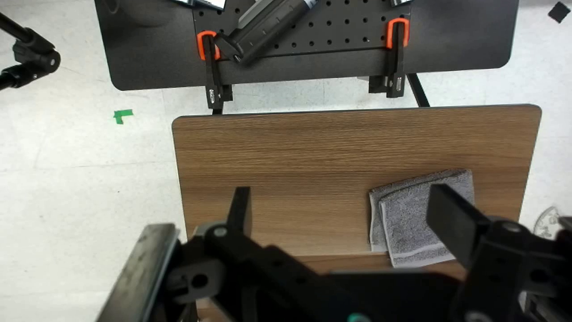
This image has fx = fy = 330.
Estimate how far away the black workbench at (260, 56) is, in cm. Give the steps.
Real size ≈ 58.2 cm
Endpoints: (106, 56), (510, 56)
Apparent size = 510 − 106 = 404 px
Distance from the camera = focal length × real size / apparent size = 330 × 58.2 / 404 = 47.5 cm
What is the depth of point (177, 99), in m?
1.167
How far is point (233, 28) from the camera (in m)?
0.448
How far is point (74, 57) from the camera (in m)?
1.120
